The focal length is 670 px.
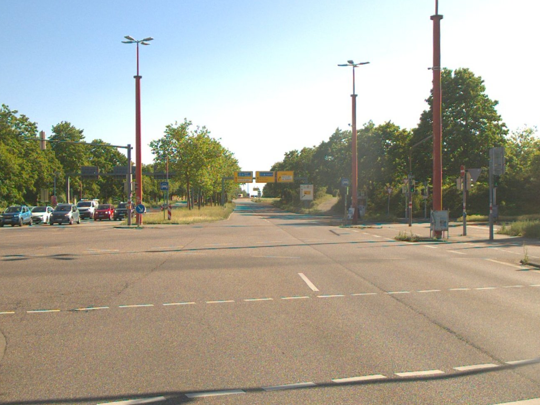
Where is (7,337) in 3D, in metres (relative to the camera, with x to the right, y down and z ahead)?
(-3.15, 1.55, 7.91)

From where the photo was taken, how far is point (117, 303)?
10.6 m

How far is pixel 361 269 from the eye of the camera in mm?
16306

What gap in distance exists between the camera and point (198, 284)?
13004 mm

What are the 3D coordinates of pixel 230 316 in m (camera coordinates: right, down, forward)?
(-0.57, 1.56, 9.59)

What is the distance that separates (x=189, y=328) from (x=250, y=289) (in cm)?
377

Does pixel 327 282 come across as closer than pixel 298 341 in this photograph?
No

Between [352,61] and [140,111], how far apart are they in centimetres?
1793

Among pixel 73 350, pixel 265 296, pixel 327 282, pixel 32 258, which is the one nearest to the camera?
pixel 73 350

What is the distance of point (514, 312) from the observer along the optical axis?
10.2 meters

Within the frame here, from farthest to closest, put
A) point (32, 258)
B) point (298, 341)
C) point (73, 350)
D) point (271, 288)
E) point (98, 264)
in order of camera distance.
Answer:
point (32, 258) → point (98, 264) → point (271, 288) → point (298, 341) → point (73, 350)

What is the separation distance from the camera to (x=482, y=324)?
912 cm

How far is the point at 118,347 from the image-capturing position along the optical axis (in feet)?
24.5

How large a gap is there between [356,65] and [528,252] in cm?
3574

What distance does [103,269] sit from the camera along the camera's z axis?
629 inches

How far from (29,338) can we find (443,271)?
1079cm

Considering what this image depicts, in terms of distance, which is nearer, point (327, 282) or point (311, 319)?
point (311, 319)

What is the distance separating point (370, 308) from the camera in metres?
10.4

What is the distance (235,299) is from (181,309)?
4.27ft

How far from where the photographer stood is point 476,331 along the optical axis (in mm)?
8644

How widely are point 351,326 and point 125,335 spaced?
291 centimetres

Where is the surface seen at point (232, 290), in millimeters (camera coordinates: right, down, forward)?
(-683, 1527, 12215)

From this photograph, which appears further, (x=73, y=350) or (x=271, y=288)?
(x=271, y=288)
